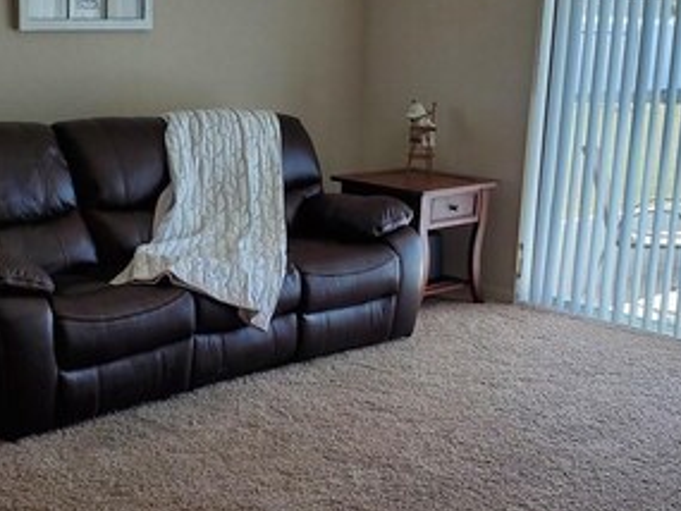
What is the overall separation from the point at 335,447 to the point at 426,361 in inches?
39.8

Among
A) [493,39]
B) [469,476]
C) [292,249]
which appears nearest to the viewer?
[469,476]

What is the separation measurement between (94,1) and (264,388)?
1.82 meters

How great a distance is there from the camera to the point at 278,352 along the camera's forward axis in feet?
14.3

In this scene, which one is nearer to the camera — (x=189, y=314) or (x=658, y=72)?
(x=189, y=314)

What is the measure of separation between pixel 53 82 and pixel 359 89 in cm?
184

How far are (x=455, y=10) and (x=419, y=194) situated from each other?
1053 mm

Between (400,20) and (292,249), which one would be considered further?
(400,20)

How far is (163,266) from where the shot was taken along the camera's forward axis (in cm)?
409

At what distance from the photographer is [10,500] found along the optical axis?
3230 mm

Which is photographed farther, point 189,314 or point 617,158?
point 617,158

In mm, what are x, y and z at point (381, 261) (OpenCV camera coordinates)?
(164, 25, 4690)

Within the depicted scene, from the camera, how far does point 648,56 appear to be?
16.2ft

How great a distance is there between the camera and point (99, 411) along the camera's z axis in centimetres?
383

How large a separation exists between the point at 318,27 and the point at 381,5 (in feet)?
1.23

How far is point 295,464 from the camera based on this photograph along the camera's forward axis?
3.54 meters

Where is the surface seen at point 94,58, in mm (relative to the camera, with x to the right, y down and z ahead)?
(-1048, -838, 4911)

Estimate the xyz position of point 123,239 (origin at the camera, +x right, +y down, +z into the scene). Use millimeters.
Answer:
(-830, -59, 4389)

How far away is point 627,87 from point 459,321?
1.26 m

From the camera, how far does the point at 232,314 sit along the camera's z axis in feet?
13.6

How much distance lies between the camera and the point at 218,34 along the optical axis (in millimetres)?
5370

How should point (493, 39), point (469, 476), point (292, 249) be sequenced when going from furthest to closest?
point (493, 39), point (292, 249), point (469, 476)

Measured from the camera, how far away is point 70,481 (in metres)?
3.37
